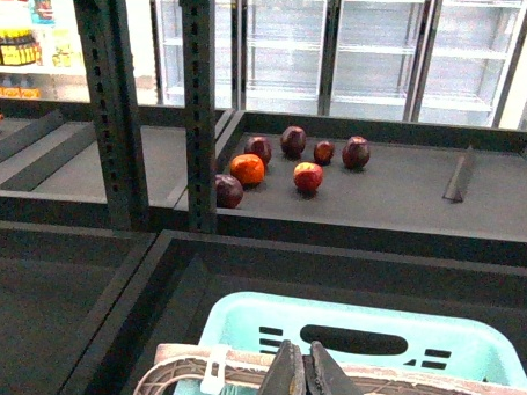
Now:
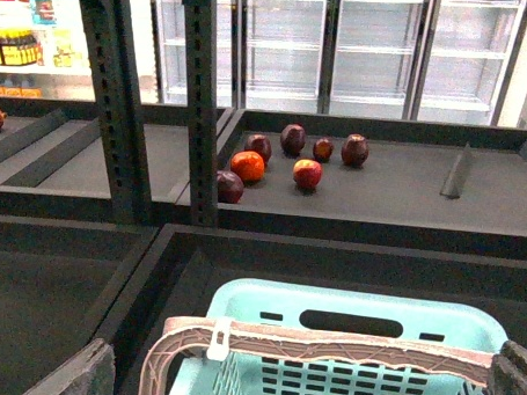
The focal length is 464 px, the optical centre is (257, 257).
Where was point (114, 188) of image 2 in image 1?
[110, 193]
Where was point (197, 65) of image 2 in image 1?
[195, 68]
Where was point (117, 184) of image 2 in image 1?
[113, 189]
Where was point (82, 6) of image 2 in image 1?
[77, 7]
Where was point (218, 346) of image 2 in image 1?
[212, 379]
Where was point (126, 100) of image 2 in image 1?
[123, 103]
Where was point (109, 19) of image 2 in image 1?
[105, 20]
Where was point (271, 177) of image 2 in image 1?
[271, 181]
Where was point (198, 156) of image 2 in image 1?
[196, 162]
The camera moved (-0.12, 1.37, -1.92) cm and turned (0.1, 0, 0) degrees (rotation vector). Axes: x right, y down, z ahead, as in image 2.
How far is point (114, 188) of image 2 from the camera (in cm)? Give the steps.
In image 1: (110, 193)
Lens distortion: small
Corrected for the turn = (110, 193) rotated by (-0.1, 0, 0) degrees = (110, 194)
Shift in y = 194 - 188 = 6 px, too small to triangulate
Estimated depth: about 85.1 cm
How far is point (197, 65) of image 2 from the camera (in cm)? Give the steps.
In image 1: (195, 68)
Lens distortion: small
Corrected for the turn = (195, 68) rotated by (-0.1, 0, 0) degrees = (195, 69)
Shift in y = 69 - 65 = 4 px, too small to triangulate
Estimated depth: about 70.3 cm
